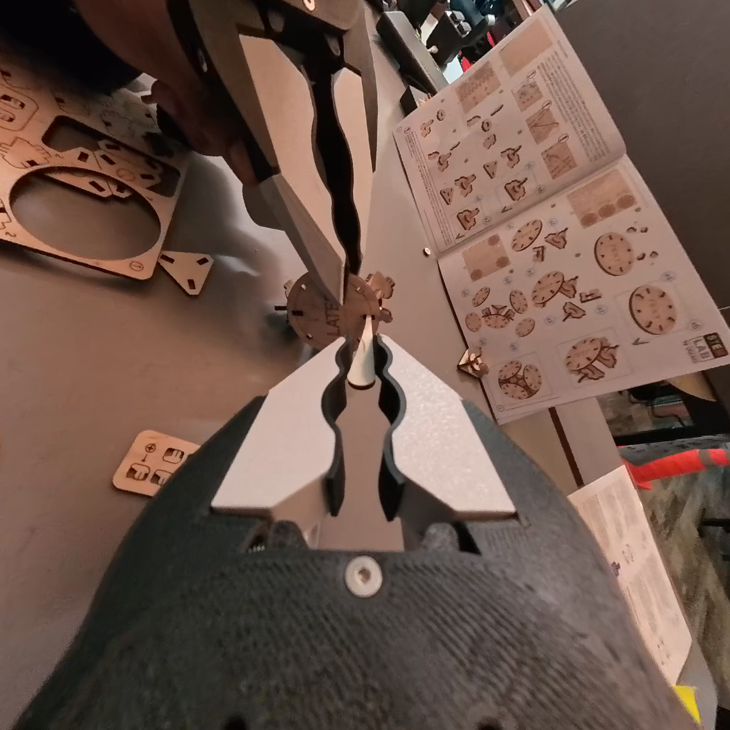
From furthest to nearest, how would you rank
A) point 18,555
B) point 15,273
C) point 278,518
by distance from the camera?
1. point 15,273
2. point 18,555
3. point 278,518

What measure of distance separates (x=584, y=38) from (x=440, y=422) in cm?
43.6

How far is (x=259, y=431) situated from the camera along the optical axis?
0.082 meters

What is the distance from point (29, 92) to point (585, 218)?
1.213 feet

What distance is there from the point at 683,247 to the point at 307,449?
33.8cm

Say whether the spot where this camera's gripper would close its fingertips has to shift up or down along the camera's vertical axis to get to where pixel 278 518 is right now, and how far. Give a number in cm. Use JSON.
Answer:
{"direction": "down", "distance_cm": 4.6}

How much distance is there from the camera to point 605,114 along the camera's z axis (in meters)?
0.254

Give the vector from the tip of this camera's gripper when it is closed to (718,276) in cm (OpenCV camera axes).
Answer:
(26.8, -5.3, 8.0)

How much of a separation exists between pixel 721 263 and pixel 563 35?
0.791 ft

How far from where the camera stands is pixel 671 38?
263 millimetres

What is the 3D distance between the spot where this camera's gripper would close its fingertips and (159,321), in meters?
0.105

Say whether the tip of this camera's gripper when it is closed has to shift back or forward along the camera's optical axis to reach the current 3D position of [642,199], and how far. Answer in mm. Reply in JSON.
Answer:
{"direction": "forward", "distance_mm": 89}

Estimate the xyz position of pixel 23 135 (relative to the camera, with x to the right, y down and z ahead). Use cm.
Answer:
(-16.0, -10.8, 14.3)

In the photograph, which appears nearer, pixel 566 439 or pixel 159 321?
pixel 159 321

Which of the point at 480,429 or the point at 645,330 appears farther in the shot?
the point at 645,330

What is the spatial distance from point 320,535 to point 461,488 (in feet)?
0.422

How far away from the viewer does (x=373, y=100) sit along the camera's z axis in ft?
0.499

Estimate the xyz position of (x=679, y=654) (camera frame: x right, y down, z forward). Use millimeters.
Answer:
(373, 343, 363)

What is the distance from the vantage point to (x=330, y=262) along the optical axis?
0.482 feet

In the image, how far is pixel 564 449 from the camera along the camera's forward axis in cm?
36.4

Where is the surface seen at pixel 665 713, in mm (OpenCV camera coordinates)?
(39, 45, 40)

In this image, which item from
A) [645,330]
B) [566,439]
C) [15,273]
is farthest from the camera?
[566,439]

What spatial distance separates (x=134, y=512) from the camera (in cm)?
12.7

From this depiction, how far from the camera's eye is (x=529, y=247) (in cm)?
28.3

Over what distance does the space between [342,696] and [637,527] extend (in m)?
0.549

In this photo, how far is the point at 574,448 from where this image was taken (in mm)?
381

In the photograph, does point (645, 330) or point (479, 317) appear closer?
point (645, 330)
